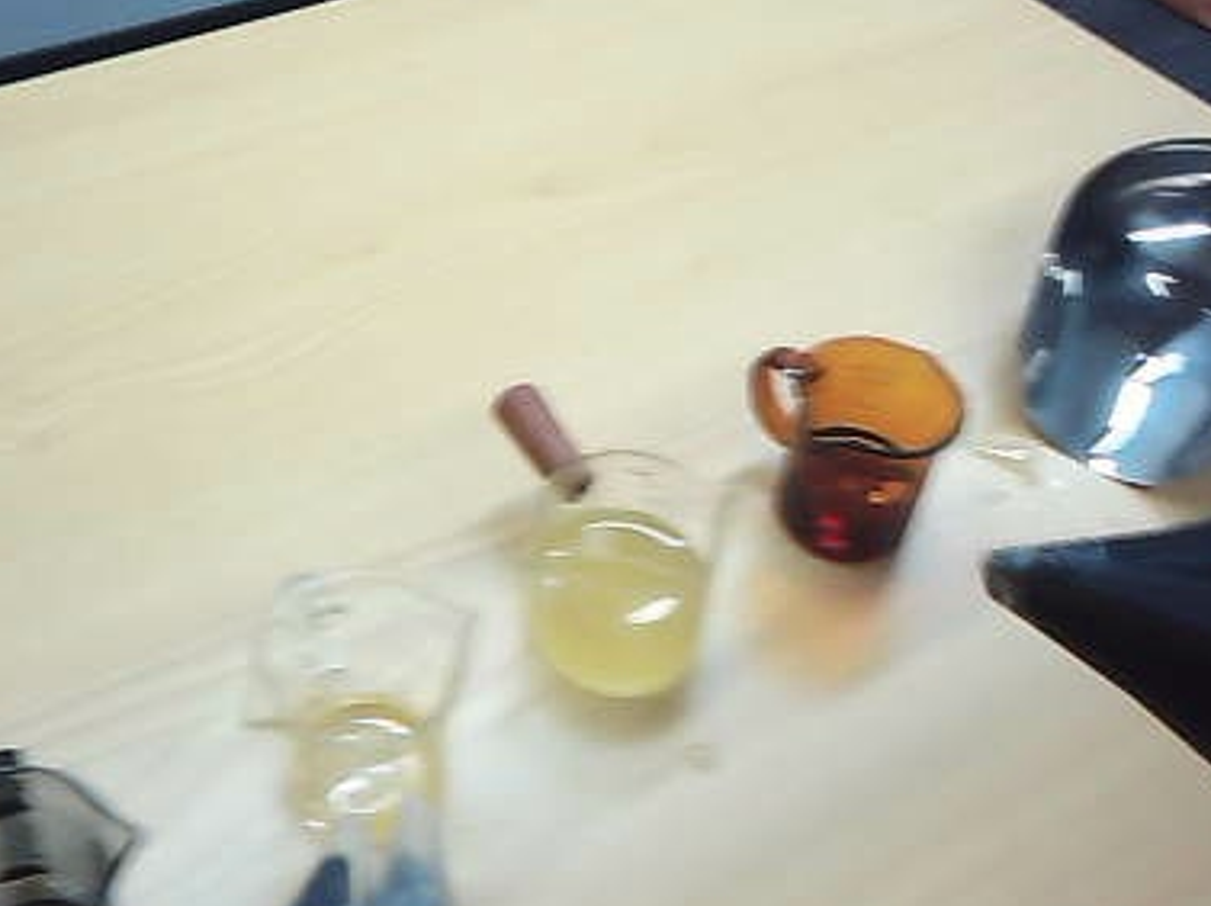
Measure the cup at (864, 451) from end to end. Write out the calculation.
True span ≈ 7.9 cm
Edges: (847, 337), (880, 556)
Apparent span = √((880 - 847)² + (556 - 337)²) = 221 px
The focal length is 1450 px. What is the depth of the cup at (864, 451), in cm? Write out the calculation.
Distance from the camera = focal length × true span / apparent span = 1450 × 7.9 / 221 = 51.8 cm
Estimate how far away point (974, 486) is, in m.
0.556
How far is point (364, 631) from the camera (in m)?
0.490
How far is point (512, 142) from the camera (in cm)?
70.3
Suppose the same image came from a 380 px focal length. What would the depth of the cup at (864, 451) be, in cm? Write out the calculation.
Distance from the camera = focal length × true span / apparent span = 380 × 7.9 / 221 = 13.6 cm
